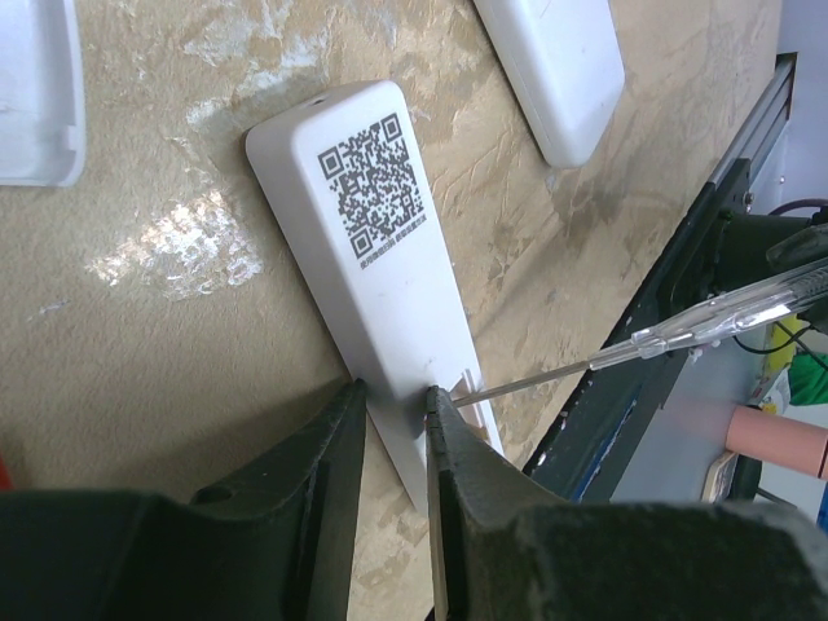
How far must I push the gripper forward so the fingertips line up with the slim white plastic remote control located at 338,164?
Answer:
1.5 cm
